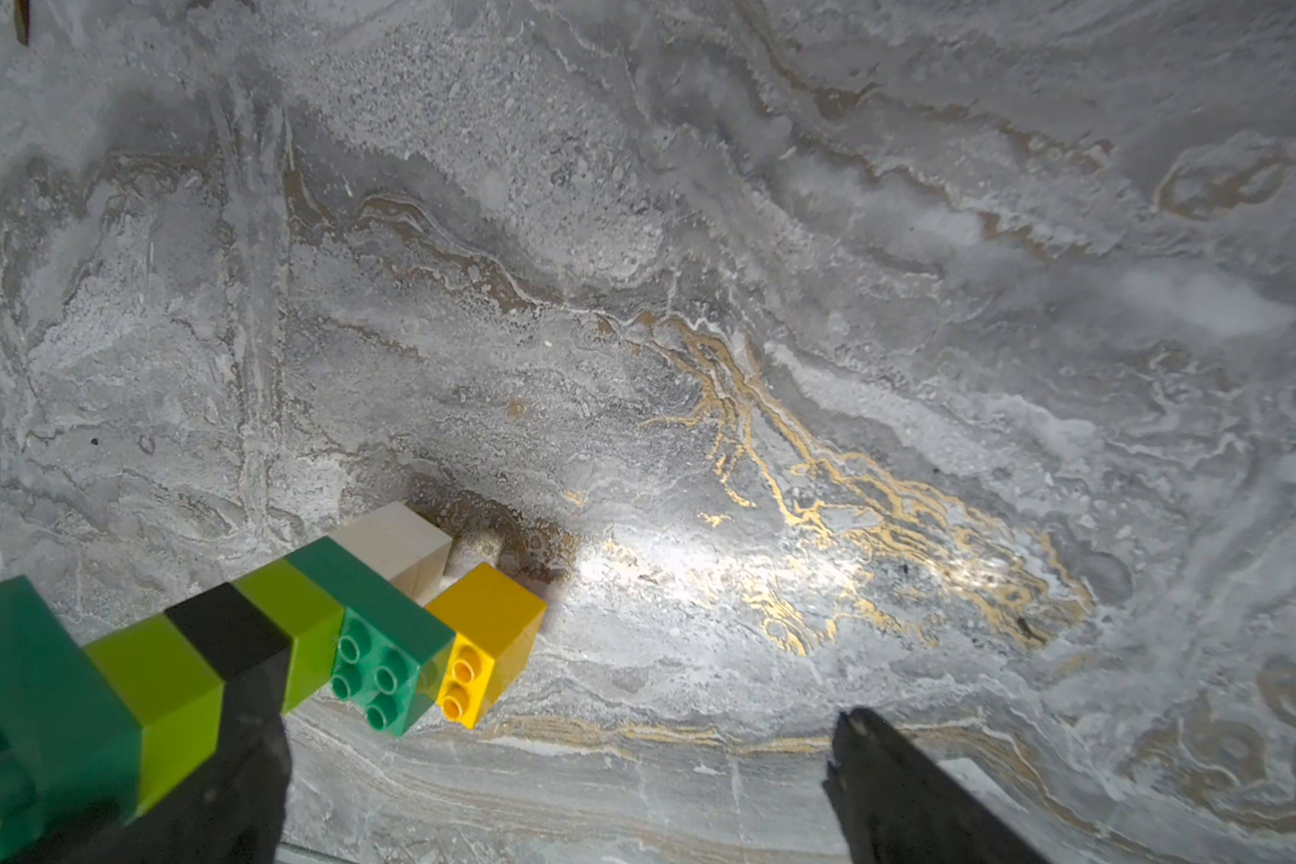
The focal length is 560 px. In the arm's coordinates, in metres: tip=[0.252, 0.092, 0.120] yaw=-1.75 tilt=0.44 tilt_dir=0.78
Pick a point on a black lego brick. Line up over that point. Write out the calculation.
Black lego brick: at (231, 633)
Spot straight below the gripper: (690, 509)
Error right in the image ≈ -0.115 m
Error up in the image ≈ -0.020 m
Image right, in the arm's axes = (cos(yaw), sin(yaw)) = (cos(-1.75), sin(-1.75)) = (-0.178, -0.984)
Image up, in the arm's axes = (-sin(yaw), cos(yaw)) = (0.984, -0.178)
Move = error right × image right + error up × image up = -0.115 × (-0.178, -0.984) + (-0.020) × (0.984, -0.178) = (0.001, 0.117) m
Goal = tip + move = (0.252, 0.092) + (0.001, 0.117) = (0.253, 0.209) m
Length of the move = √(0.001² + 0.117²) = 0.117 m
Lined up already (within 0.02 m)? 0.117 ≥ 0.02, so no
